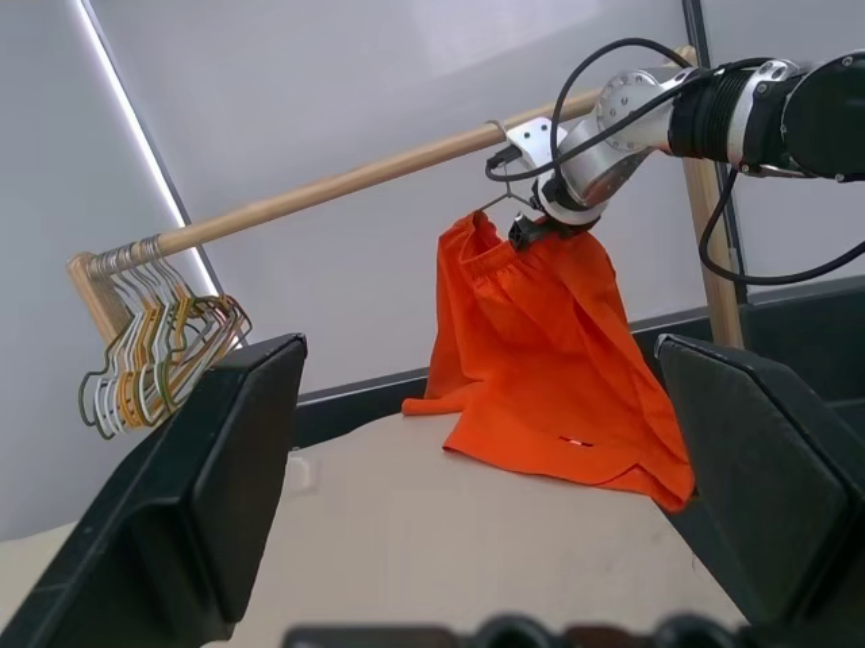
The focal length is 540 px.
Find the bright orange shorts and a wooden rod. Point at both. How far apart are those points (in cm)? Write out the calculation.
Bright orange shorts: at (541, 353), depth ≈ 64.9 cm
Wooden rod: at (338, 188), depth ≈ 67.7 cm
Gap across the image ≈ 32.3 cm
Depth gap = 67.7 - 64.9 = 2.8 cm
Total distance = √(gap across the image² + depth gap²) = √(32.3² + 2.8²) = 32.4 cm
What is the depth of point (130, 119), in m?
1.238
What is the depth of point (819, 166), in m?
0.299
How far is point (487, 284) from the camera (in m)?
0.653
